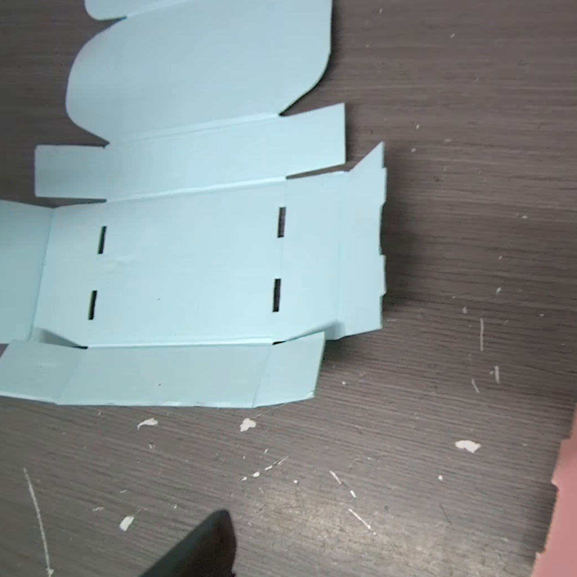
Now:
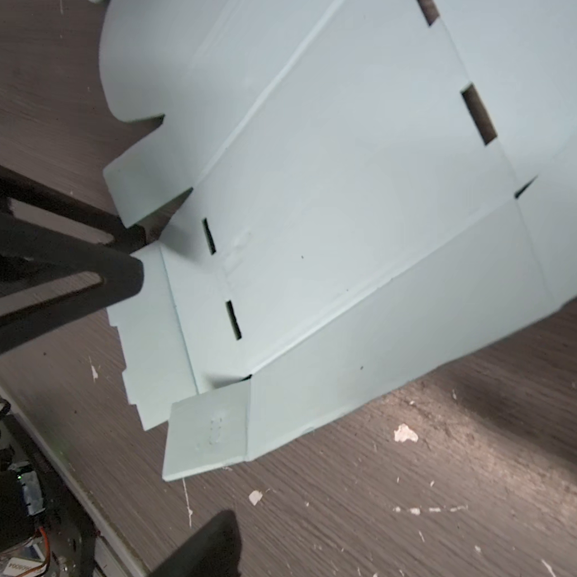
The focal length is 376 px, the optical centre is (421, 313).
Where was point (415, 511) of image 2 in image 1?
[256, 476]
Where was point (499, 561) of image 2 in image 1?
[307, 484]
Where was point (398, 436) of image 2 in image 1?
[242, 428]
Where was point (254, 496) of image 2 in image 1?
[125, 522]
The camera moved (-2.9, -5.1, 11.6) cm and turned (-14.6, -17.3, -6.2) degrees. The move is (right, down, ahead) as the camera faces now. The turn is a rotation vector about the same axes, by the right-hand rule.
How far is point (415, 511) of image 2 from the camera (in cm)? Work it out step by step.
Match in image 1: (256, 476)
Lens distortion: small, but non-square pixels can throw off triangulation
Depth: about 14.7 cm
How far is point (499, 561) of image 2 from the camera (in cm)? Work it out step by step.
Match in image 1: (307, 484)
Lens distortion: small, but non-square pixels can throw off triangulation
Depth: about 13.1 cm
